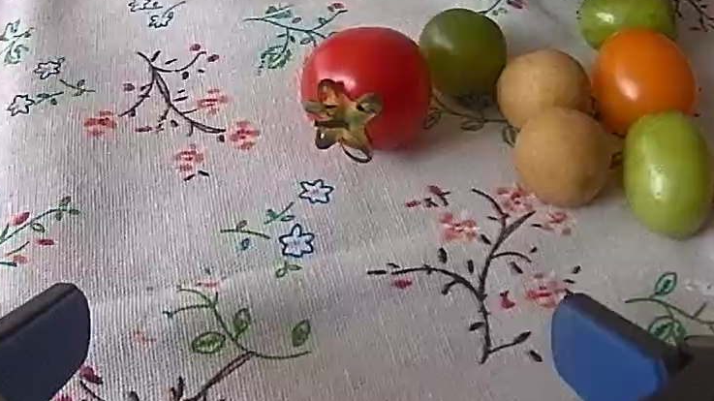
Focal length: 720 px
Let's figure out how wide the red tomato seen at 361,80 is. The red tomato seen at 361,80 is roughly 3.7cm across.
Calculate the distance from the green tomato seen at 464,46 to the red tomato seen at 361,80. The distance from the green tomato seen at 464,46 to the red tomato seen at 361,80 is 4.0cm.
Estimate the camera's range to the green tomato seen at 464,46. The green tomato seen at 464,46 appears at a camera distance of 21.1cm.
